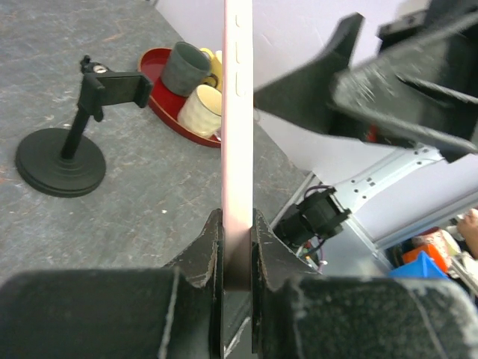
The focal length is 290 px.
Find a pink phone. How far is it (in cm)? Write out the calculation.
Pixel: (237, 66)
Edges: (222, 145), (252, 145)
Size in pixels = 252 − 222 = 30 px
True size ≈ 1.2 cm
Depth = focal length × true size / size in pixels = 290 × 1.2 / 30 = 11.6 cm
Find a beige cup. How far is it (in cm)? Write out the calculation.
Pixel: (199, 115)
Edges: (192, 131), (218, 91)
Size in pixels = √((218 − 192)² + (131 − 91)²) = 48 px
True size ≈ 10.3 cm
Depth = focal length × true size / size in pixels = 290 × 10.3 / 48 = 62.2 cm
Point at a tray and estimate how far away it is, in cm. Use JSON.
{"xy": [165, 104], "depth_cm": 63.0}
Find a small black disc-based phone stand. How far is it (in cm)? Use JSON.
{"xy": [58, 161], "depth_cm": 39.6}
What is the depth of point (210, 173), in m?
0.60
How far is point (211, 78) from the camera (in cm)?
66.8
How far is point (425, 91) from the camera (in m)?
0.14
